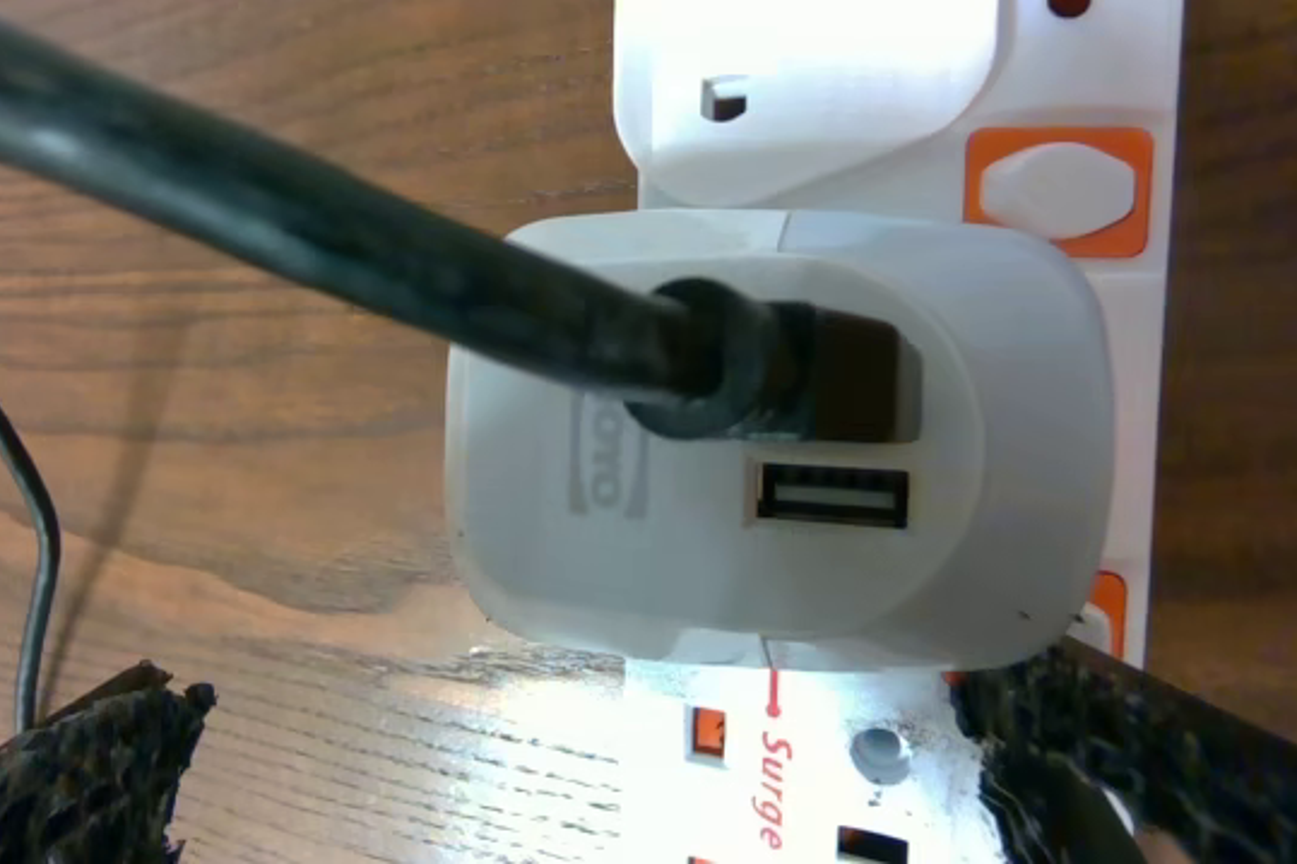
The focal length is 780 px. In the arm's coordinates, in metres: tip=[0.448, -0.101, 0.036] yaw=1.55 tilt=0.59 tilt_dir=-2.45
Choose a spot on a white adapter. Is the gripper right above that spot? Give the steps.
White adapter: pixel (725, 552)
Spot straight below the gripper: (606, 657)
Offset right in the picture ~ 0.024 m
Offset up in the picture ~ 0.022 m
Picture right, in the arm's axes = (cos(yaw), sin(yaw)) = (cos(1.55), sin(1.55)) = (0.021, 1.000)
Picture up, in the arm's axes = (-sin(yaw), cos(yaw)) = (-1.000, 0.021)
Move = offset right * picture right + offset up * picture up = 0.024 * (0.021, 1.000) + 0.022 * (-1.000, 0.021) = (-0.021, 0.024) m
Goal = tip + move = (0.448, -0.101) + (-0.021, 0.024) = (0.427, -0.077) m
Distance to move = sqrt((-0.021)**2 + 0.024**2) = 0.032 m
Lined up (within 0.02 m)? 0.032 >= 0.02, so no
